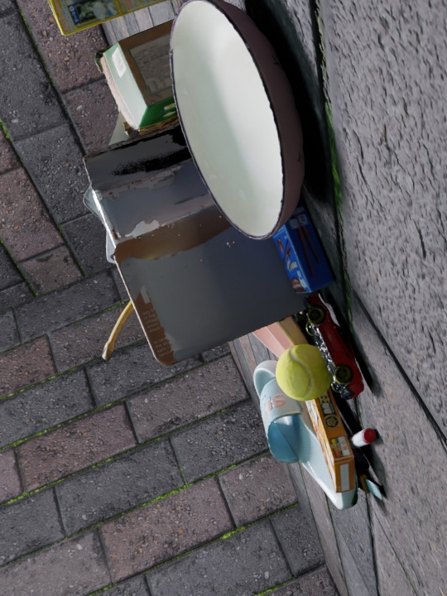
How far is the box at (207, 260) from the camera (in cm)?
78.3
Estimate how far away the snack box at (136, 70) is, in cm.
89.0
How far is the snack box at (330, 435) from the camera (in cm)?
91.0
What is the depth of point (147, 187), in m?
0.984
